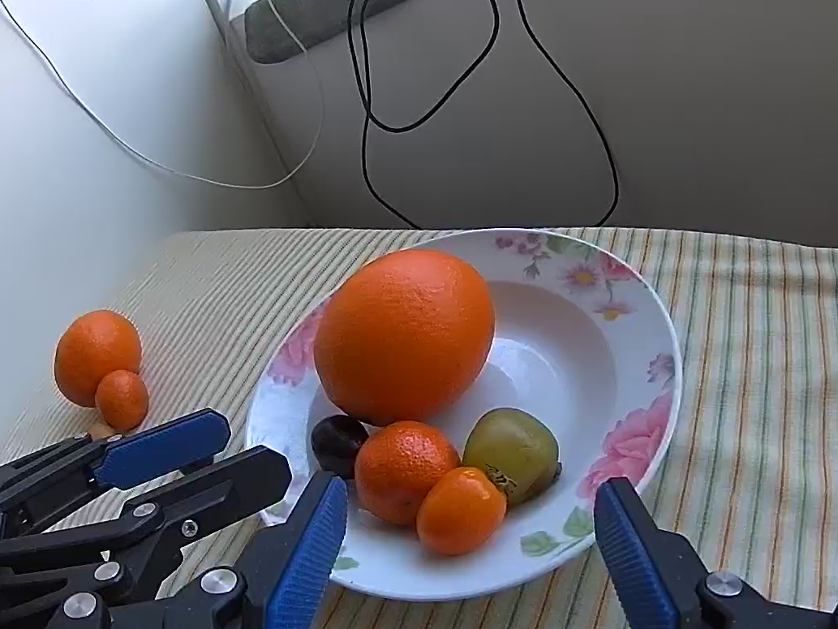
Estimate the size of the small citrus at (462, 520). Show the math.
Real size ≈ 2.3 cm
Opposite edges: (431, 488), (486, 544)
Size in the image = √((486 − 431)² + (544 − 488)²) = 78 px
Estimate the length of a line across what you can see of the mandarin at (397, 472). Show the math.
Real size ≈ 3.7 cm
Opposite edges: (368, 511), (432, 426)
Size in the image = √((432 − 368)² + (511 − 426)²) = 106 px
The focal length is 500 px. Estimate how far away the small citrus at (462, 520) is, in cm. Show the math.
Depth = focal length × real size / size in the image = 500 × 2.3 / 78 = 14.7 cm
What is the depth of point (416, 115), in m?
0.463
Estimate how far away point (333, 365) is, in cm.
18.0
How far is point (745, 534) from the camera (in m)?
0.142
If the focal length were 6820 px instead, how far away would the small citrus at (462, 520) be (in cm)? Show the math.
Depth = focal length × real size / size in the image = 6820 × 2.3 / 78 = 201.1 cm
